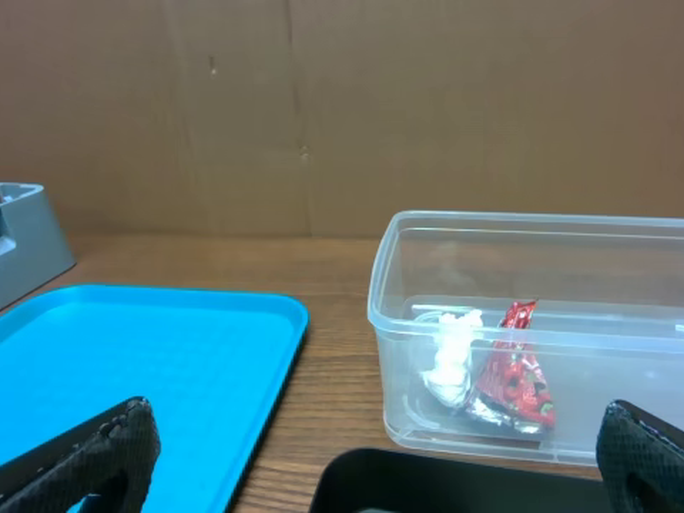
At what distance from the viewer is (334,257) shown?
0.60m

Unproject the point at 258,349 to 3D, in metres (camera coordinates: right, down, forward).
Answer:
(-0.074, 0.084, 0.425)

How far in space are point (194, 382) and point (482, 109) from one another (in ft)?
1.41

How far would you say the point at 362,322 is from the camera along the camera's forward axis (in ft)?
1.50

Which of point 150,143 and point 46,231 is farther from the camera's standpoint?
point 150,143

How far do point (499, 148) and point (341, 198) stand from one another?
21.4 cm

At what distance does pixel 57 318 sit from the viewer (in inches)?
19.45

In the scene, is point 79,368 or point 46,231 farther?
point 46,231

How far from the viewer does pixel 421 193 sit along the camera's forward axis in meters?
0.60

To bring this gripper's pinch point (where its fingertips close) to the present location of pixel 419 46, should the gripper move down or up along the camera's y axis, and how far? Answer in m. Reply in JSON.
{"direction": "up", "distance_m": 0.275}

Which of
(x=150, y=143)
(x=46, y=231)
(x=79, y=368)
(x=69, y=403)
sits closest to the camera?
(x=69, y=403)

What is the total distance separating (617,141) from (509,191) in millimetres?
138

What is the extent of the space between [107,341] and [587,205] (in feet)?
1.87

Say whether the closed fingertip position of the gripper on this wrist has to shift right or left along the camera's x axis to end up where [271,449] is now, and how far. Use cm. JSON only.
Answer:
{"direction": "left", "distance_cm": 5.5}

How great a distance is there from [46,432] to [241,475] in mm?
164

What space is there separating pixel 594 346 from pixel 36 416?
1.299ft

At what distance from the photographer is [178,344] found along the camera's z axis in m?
0.44

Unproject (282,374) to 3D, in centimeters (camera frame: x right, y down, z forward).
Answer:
(-4.7, 9.4, 37.6)

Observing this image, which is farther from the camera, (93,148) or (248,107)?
(93,148)

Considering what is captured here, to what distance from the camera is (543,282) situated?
1.418ft

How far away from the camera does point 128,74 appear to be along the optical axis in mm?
596

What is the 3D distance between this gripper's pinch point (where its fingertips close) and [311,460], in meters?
0.24

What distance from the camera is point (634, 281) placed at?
411 millimetres

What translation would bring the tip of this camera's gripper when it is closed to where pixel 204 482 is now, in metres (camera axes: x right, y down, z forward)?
(-0.094, 0.110, 0.207)

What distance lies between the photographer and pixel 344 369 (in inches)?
15.55

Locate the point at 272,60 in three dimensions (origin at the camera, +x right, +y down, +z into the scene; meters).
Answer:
(-0.082, -0.235, 0.558)

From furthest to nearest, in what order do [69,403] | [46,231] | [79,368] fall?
1. [46,231]
2. [79,368]
3. [69,403]
